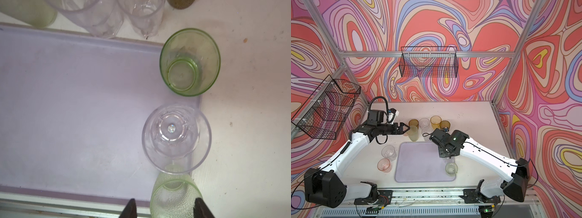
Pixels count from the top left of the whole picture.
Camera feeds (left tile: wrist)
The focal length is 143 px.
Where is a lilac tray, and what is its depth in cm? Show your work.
Position in the image: (56, 108)
Opposite edges: (71, 199), (90, 37)
Apparent size = √((90 - 71)² + (199 - 37)²) = 163 px
Real size ≈ 27.6 cm
Distance from the camera = focal length × real size / apparent size = 143 × 27.6 / 163 = 24.2 cm
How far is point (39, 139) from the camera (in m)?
0.260
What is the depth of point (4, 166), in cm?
26.6
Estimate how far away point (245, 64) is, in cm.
24.9
